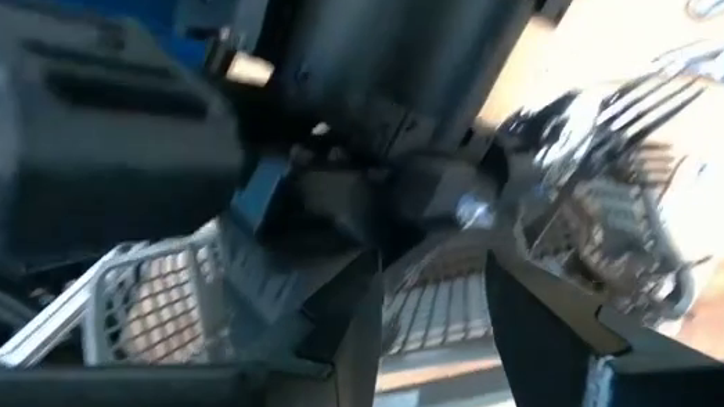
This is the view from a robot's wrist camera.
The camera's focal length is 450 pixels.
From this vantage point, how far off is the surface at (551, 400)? 7.2 centimetres
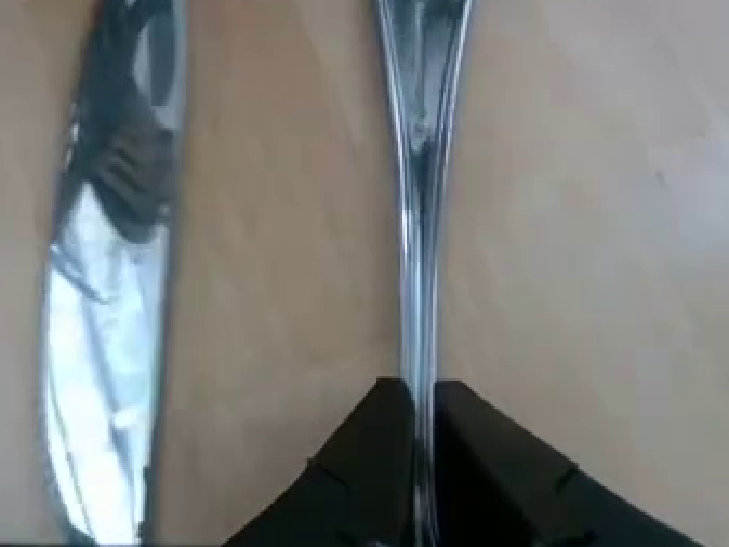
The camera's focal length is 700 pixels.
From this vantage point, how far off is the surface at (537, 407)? 11.3 centimetres
